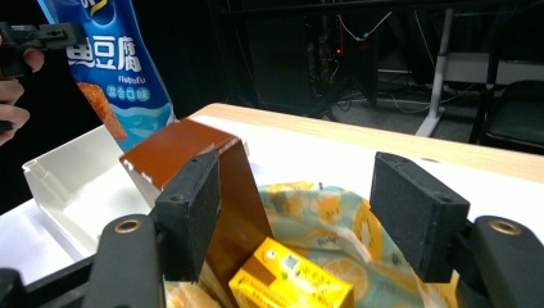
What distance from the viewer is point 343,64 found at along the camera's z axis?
201.9 centimetres

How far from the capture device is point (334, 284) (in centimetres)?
15.7

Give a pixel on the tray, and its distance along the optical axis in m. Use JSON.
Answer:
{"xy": [69, 173], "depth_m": 0.460}

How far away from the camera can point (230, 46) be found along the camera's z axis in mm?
1552

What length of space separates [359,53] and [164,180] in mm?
1820

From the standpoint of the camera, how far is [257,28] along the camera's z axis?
1.555 m

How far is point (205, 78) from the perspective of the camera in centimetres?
167.6

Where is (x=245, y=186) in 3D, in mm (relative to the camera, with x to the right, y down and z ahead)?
(-15, 19, 161)

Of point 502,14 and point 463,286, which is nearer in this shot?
point 463,286

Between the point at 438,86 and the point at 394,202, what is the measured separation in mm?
1681

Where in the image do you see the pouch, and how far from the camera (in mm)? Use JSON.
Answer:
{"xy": [109, 71], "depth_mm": 316}

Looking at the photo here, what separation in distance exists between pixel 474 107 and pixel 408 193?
200.3 cm

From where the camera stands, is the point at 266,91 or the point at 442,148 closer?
the point at 442,148

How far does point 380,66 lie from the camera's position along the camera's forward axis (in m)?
2.162

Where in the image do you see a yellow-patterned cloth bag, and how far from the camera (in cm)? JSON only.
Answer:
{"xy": [334, 218], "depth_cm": 22.4}

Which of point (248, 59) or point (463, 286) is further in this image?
point (248, 59)

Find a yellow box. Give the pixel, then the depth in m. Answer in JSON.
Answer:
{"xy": [291, 277], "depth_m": 0.164}

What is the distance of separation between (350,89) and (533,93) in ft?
4.168

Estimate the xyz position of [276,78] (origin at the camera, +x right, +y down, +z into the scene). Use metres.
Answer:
(0.033, -0.457, 1.708)

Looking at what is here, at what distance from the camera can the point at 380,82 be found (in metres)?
2.178

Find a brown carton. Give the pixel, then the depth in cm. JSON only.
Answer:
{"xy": [194, 144], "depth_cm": 14.9}

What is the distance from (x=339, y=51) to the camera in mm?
1981
